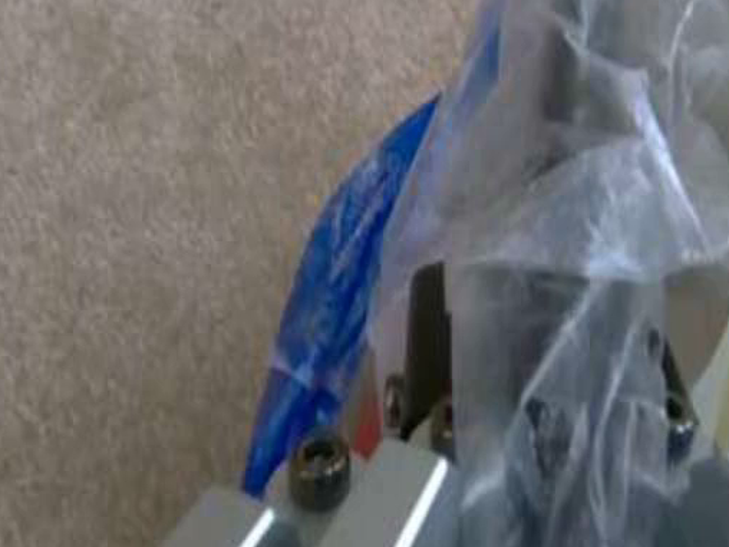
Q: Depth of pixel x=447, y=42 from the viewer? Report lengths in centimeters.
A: approx. 41.5 centimeters
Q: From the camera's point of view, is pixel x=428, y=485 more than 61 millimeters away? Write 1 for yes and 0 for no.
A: 1
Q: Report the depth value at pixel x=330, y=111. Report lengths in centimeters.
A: approx. 37.0 centimeters
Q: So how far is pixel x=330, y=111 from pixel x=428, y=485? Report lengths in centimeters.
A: approx. 30.1 centimeters
